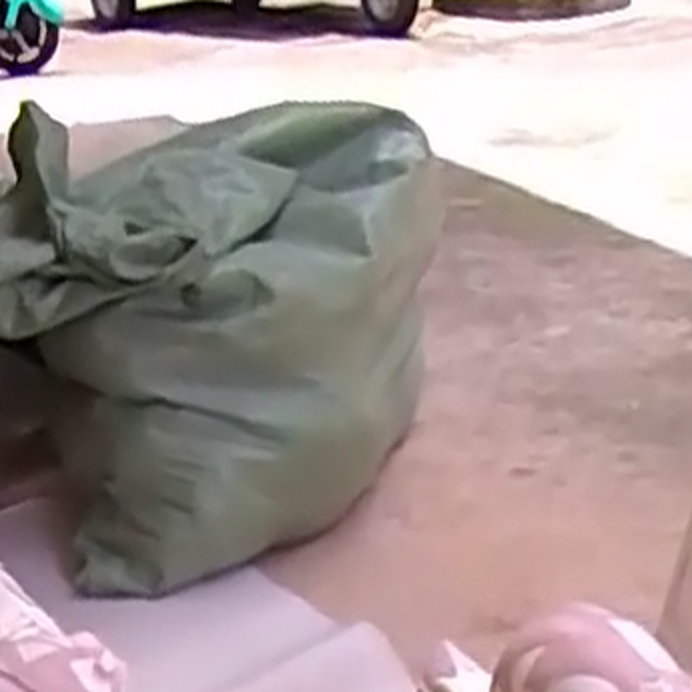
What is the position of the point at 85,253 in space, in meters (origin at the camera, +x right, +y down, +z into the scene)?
(-0.251, -0.089, 1.301)

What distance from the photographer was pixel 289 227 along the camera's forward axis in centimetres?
151.0

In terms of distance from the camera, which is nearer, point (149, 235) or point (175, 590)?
point (149, 235)

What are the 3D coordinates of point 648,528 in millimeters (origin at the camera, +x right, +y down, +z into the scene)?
(346, 212, 1600)

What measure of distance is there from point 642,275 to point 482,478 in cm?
83.6

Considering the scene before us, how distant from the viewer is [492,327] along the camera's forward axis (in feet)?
7.399

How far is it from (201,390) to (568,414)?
2.118 ft

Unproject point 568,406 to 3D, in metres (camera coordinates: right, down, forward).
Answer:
(0.294, 0.083, 1.858)

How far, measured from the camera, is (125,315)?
51.50 inches

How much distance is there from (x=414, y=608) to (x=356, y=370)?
0.996ft

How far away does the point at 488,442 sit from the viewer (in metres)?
1.732

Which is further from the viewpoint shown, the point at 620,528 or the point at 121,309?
the point at 620,528

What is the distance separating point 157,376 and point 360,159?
0.417 m

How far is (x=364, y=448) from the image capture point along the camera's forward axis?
143.2 centimetres

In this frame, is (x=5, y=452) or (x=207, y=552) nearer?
(x=207, y=552)

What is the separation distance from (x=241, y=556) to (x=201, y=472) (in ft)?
0.523

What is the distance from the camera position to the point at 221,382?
1.386 meters

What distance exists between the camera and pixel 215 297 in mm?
1366

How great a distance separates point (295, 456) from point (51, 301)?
0.316m

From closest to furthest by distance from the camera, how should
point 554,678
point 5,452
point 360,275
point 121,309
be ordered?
point 554,678 < point 121,309 < point 360,275 < point 5,452

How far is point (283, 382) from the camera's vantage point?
1.409m

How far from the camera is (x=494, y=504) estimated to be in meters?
1.637

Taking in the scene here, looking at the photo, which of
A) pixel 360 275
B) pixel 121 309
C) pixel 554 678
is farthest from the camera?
pixel 360 275
